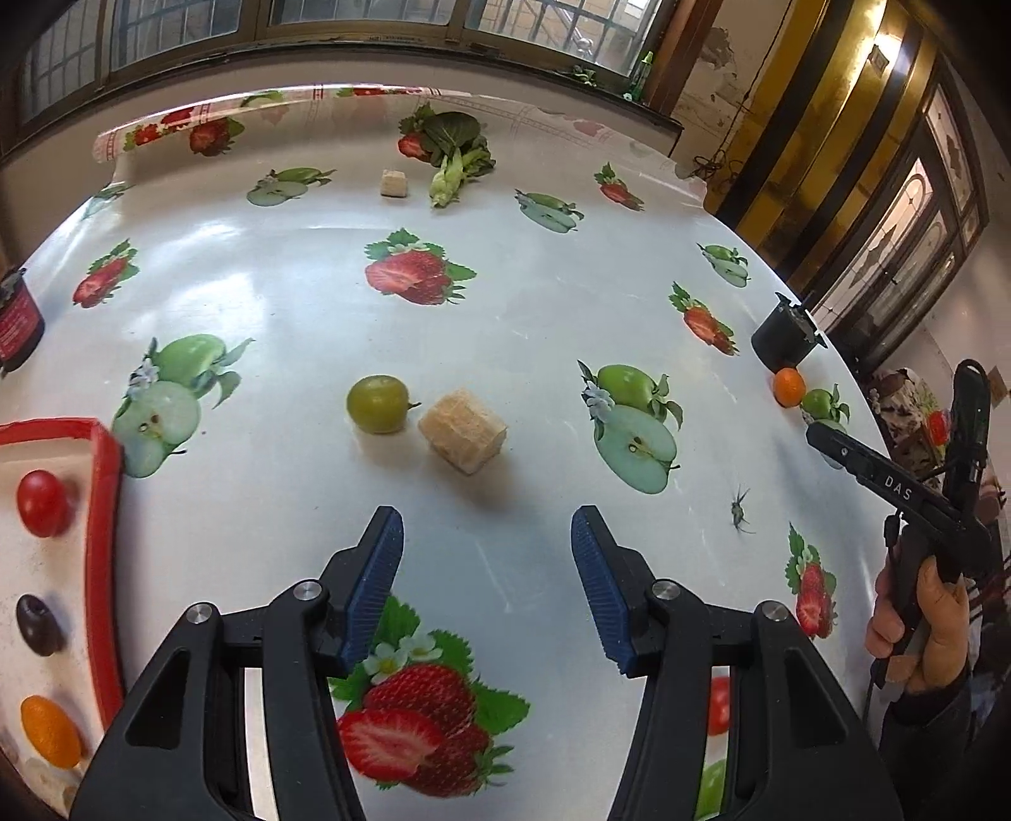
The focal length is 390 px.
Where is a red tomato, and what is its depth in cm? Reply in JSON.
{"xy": [721, 685], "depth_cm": 13.0}
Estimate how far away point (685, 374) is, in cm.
26.0
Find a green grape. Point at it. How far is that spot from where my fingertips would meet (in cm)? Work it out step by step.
Where the fingertips would meet: pixel (484, 515), depth ≈ 13.1 cm
Green grape: pixel (377, 400), depth ≈ 16.0 cm
Forward = object depth - fingertip depth = 16.0 - 13.1 = 2.9 cm
Right of the fingertips ≈ -4.5 cm
Down from the fingertips ≈ -4.1 cm
Distance = √(forward² + right² + down²) = √(2.9² + (-4.5)² + (-4.1)²) = 6.7 cm
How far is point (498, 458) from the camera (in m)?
0.184
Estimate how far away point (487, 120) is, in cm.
36.4
